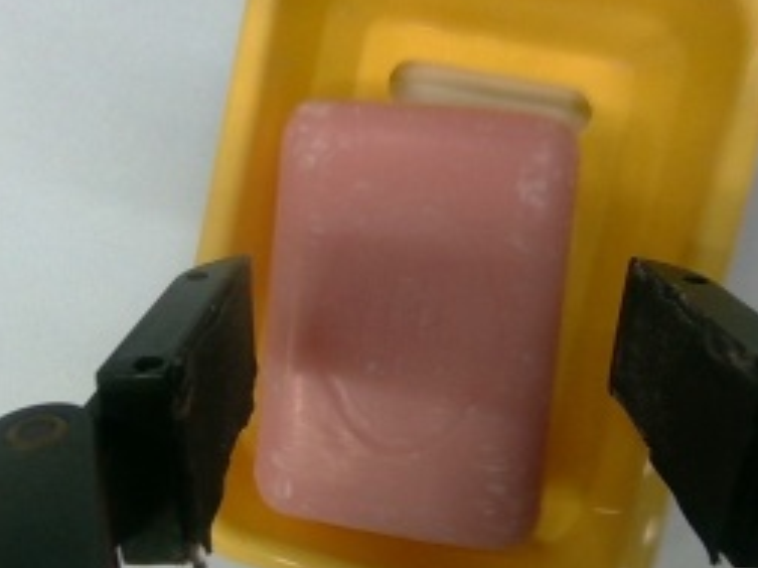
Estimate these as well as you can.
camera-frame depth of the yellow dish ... 4.3 inches
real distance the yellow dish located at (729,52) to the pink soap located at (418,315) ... 2.7 inches
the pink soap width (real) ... 1.7 inches
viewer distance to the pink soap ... 3.7 inches
